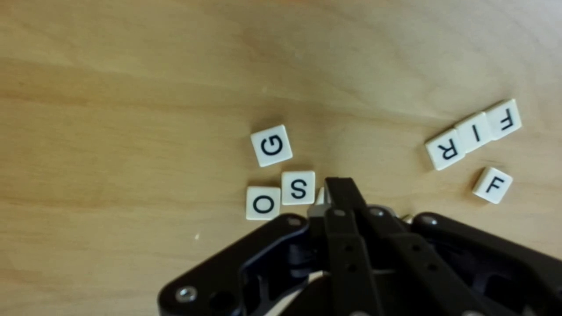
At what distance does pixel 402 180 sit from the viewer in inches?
7.51

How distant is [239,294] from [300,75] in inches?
4.54

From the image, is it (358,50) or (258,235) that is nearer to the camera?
(258,235)

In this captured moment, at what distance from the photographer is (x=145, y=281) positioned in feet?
0.604

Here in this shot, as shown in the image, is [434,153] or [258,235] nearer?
[258,235]

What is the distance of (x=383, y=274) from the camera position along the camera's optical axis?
0.315 ft

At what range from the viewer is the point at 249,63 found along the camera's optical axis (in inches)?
6.38

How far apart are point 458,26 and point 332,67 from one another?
72 mm

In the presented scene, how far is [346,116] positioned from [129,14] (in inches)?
4.62

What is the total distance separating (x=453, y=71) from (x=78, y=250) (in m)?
0.227

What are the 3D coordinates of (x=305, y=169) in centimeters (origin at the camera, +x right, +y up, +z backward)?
(1.2, -0.5, -18.1)

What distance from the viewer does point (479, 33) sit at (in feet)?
0.575

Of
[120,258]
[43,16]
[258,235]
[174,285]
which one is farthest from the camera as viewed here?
[120,258]

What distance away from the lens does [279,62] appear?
0.164 meters

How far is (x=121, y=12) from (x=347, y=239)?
14.1 centimetres

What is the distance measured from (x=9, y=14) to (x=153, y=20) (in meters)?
0.060

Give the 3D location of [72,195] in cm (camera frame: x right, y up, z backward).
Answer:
(-10.9, -1.8, -16.6)

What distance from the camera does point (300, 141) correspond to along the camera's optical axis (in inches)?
6.93

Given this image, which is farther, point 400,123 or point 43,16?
point 400,123

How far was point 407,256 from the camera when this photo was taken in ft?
0.307

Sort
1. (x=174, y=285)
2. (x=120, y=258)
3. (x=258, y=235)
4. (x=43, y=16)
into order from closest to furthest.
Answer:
(x=174, y=285) < (x=258, y=235) < (x=43, y=16) < (x=120, y=258)

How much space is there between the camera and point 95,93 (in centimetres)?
15.5

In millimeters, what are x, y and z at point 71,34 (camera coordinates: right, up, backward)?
(-97, 58, -148)
